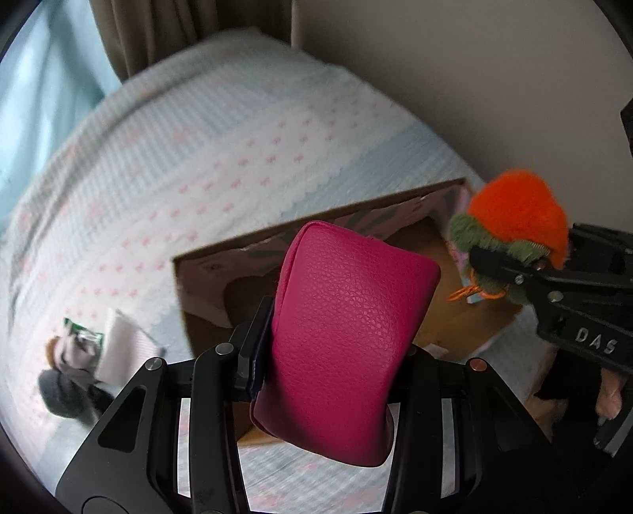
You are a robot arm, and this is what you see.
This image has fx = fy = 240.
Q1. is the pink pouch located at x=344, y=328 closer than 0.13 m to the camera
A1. Yes

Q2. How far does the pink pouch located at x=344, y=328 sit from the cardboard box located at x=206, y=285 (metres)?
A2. 0.188

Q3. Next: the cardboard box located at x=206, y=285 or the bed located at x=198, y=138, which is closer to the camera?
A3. cardboard box

